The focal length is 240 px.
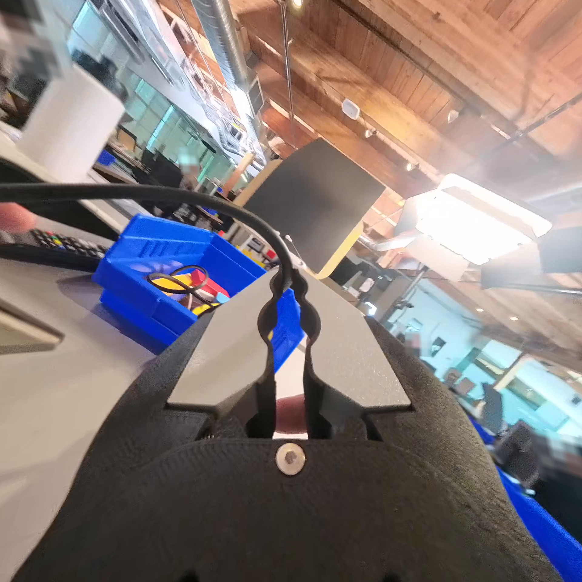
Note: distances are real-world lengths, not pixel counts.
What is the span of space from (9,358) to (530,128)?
295.6cm

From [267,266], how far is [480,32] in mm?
2565

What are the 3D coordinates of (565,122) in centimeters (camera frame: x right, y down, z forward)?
(220.0, -135.4, 195.7)

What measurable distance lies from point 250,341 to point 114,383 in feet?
0.566

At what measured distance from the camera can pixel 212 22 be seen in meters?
2.803

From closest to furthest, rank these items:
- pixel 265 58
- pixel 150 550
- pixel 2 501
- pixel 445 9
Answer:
pixel 150 550, pixel 2 501, pixel 445 9, pixel 265 58

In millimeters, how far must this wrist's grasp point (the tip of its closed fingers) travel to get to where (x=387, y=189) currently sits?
5261

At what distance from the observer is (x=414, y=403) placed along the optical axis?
0.215ft

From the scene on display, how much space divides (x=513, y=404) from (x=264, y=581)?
6909 mm

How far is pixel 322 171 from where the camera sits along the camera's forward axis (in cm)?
74.1

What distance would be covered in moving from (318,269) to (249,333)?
0.590 m

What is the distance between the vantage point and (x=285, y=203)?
2.275ft

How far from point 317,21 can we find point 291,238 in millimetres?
3833

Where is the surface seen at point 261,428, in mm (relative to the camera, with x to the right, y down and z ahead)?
(-16, 74, 131)

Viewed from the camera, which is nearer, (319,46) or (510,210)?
(510,210)

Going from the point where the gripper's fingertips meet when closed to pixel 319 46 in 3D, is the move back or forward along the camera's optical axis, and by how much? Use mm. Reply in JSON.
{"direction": "forward", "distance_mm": 2964}

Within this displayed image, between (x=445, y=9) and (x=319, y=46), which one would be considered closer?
(x=445, y=9)

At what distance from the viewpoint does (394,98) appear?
3.133 m

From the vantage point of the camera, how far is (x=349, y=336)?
86 mm

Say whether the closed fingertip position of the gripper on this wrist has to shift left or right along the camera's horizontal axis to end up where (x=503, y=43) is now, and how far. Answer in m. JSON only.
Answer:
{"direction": "right", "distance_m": 1.674}

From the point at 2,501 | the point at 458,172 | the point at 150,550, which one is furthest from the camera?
the point at 458,172

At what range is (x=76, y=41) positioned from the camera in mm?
4826

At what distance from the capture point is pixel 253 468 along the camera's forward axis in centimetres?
4.9

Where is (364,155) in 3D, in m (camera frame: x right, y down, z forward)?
(1.311, -2.418, 4.372)

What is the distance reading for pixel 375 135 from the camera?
13.388ft

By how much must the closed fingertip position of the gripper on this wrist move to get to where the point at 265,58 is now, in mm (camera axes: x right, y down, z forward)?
(-429, -3987, 4046)
